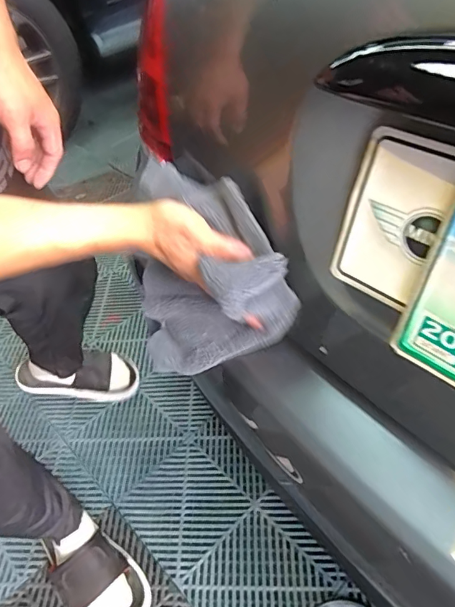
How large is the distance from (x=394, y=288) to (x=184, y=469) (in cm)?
75.2

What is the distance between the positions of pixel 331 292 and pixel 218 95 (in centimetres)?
30.8

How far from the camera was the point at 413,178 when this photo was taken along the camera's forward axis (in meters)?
0.300

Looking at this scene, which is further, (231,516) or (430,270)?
(231,516)

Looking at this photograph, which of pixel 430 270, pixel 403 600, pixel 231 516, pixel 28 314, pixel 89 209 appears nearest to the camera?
pixel 430 270

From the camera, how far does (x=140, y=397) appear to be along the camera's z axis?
3.569ft

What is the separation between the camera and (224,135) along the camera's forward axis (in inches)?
22.65

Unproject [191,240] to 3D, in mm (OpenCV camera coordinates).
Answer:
(-33, -59, 431)

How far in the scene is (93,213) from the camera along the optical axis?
0.430 m

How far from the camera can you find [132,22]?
5.861 ft

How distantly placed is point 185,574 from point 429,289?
2.430ft

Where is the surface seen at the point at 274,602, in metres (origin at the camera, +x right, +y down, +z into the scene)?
(0.078, 0.498, 0.796)

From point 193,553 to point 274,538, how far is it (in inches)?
5.85

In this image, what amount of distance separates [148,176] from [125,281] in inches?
33.70

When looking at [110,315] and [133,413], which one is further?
[110,315]

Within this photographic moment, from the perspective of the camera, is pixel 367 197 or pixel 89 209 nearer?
pixel 367 197

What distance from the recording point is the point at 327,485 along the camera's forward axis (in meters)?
0.513

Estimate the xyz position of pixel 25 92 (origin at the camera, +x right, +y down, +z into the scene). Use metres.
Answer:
(-0.203, -0.212, 0.457)

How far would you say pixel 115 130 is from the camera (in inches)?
75.12

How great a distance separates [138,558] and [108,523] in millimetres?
88

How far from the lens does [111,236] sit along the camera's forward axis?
0.433 meters

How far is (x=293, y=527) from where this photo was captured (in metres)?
0.857

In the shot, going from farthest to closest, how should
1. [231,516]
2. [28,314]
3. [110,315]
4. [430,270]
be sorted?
[110,315], [231,516], [28,314], [430,270]
